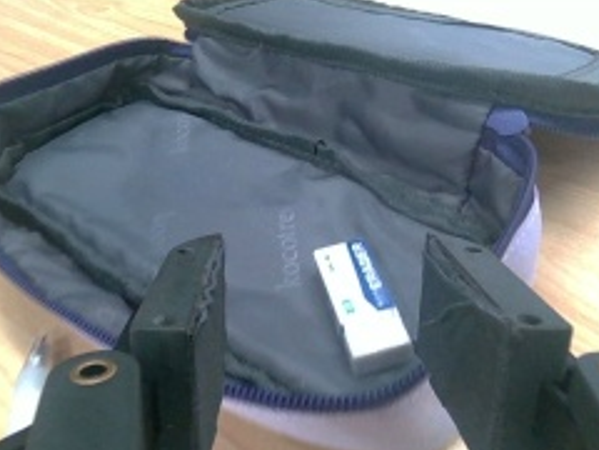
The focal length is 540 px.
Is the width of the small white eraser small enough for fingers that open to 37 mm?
Yes
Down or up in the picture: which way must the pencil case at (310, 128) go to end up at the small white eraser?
Down
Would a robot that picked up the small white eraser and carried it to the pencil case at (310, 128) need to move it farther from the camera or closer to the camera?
Farther
